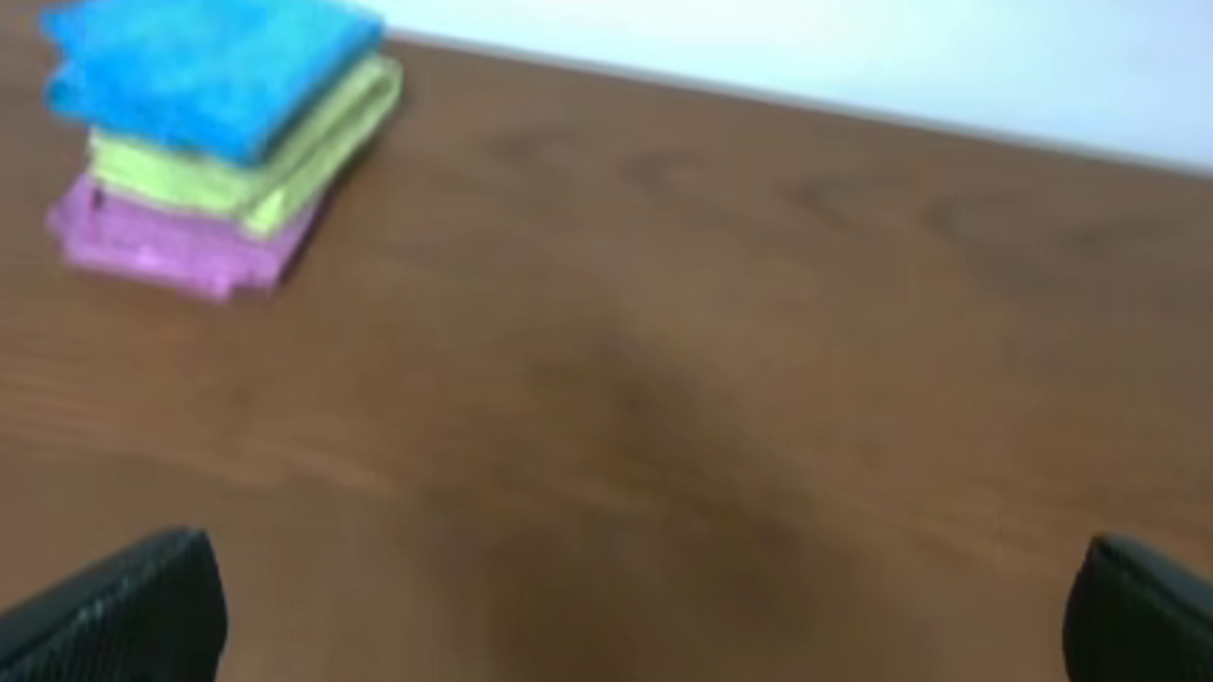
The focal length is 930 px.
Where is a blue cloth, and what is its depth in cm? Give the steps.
Location: (205, 49)
Opposite edges: (78, 0), (306, 104)
Size in pixels = sqrt((306 - 78)**2 + (104 - 0)**2) = 251 px
True size ~ 11.9 cm
Distance = focal length * true size / size in pixels = 930 * 11.9 / 251 = 44.1 cm
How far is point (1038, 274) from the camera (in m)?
0.607
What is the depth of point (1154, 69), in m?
0.672
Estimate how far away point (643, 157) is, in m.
0.618
